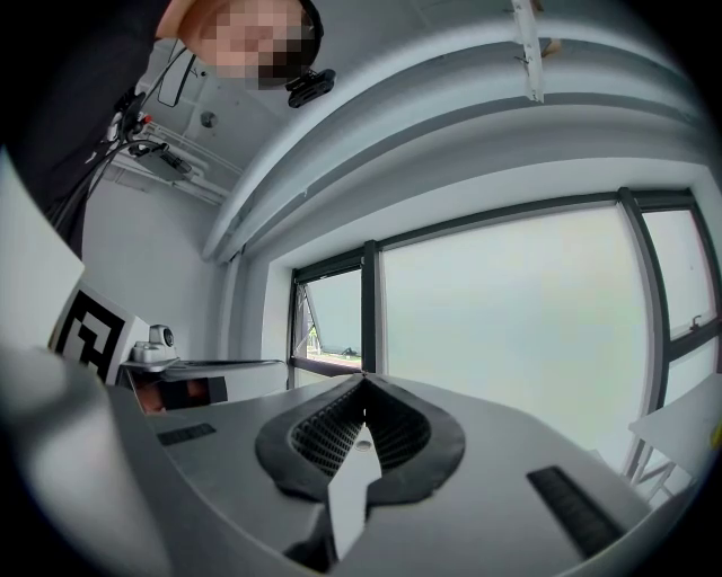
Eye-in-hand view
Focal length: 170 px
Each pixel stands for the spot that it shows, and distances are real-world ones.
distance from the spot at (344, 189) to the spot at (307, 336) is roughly 1.253 metres
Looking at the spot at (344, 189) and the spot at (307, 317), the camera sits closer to the spot at (344, 189).
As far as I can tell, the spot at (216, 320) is 1.619 metres from the camera.
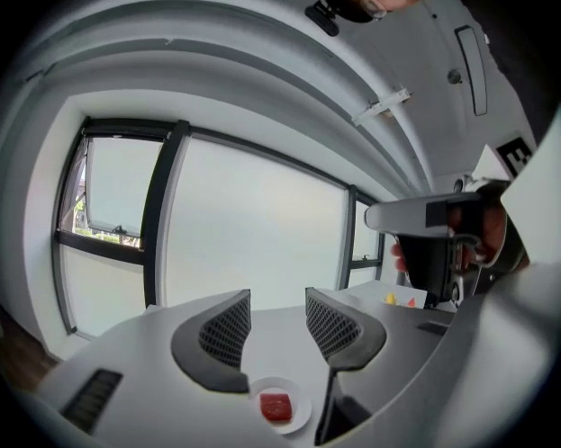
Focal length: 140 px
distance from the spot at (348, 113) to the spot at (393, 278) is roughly 2.066 metres
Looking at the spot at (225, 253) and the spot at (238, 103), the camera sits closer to the spot at (238, 103).
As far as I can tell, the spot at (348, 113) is 0.681 metres from the camera.
